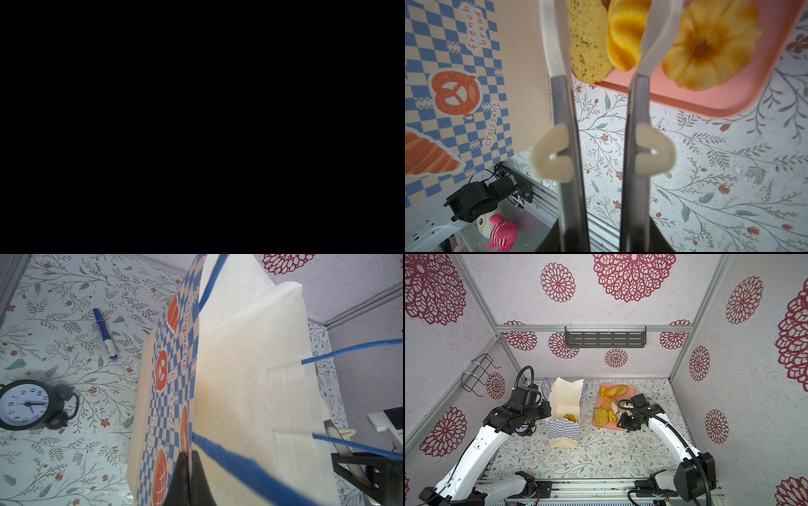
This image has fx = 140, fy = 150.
Of the pink tray at (x=688, y=102) and the ridged golden toy roll at (x=622, y=32), the one sitting further away is the pink tray.
The range from the camera to point (x=670, y=95) is 7.7 in.
Measured from the camera, point (x=614, y=73) is 9.1 in away.
Seen from the camera, point (x=591, y=197) lies at a depth of 12.6 in.
The z-distance from the camera to point (x=536, y=223) is 18.6 in.
The 3D distance between the pink tray at (x=688, y=102) and point (x=591, y=197) comes to 10.5 in.
The ridged golden toy roll at (x=622, y=32) lies at a distance from point (x=614, y=73) of about 3.4 in.
Along the camera's viewing axis, point (x=664, y=98) is 7.8 in out.
